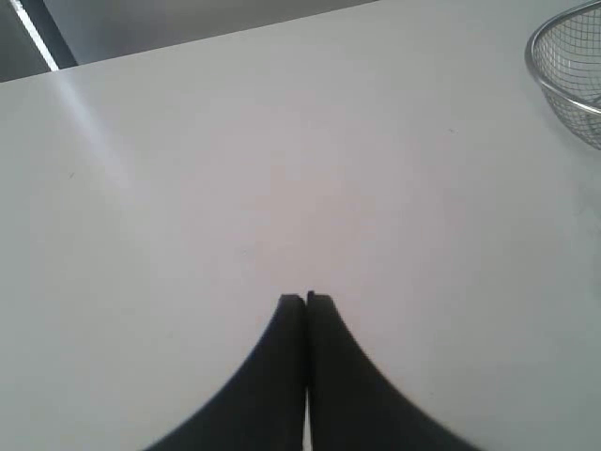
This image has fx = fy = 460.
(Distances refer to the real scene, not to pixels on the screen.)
The point at (133, 30) lies at a distance from the point at (572, 303) of about 89 centimeters.
Between the point at (569, 17) and the point at (273, 292), the distance is 33 centimeters.
Looking through the camera, the point at (569, 17) is about 39 centimeters away.
As the crow flies, the point at (173, 78) to the point at (236, 141) is 21 centimeters.
The point at (273, 292) lies at roughly 30 centimeters from the camera.
